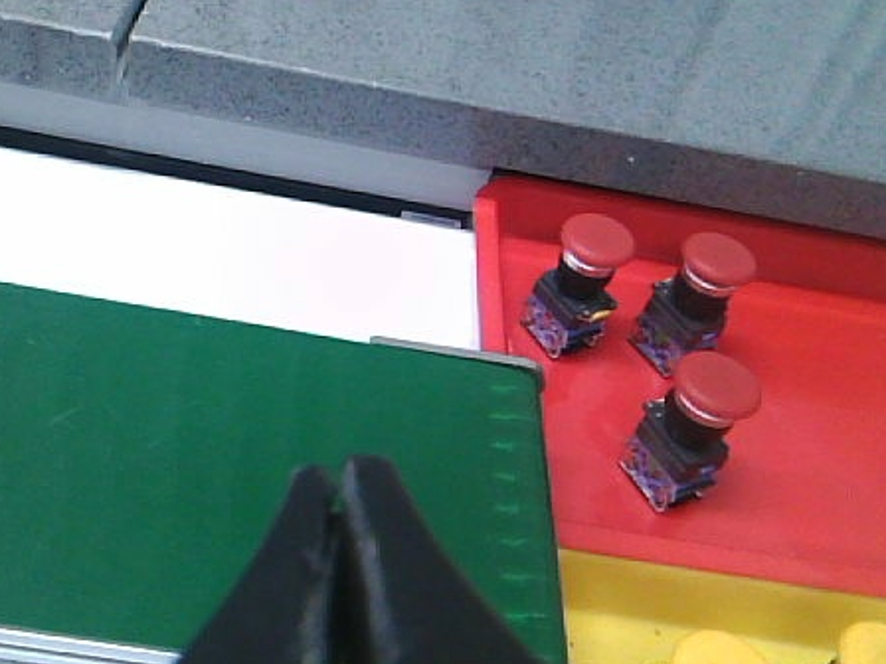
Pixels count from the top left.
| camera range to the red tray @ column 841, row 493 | 0.49 metres |
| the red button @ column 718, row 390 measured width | 0.04 metres |
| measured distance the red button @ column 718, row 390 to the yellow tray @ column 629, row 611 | 0.10 metres |
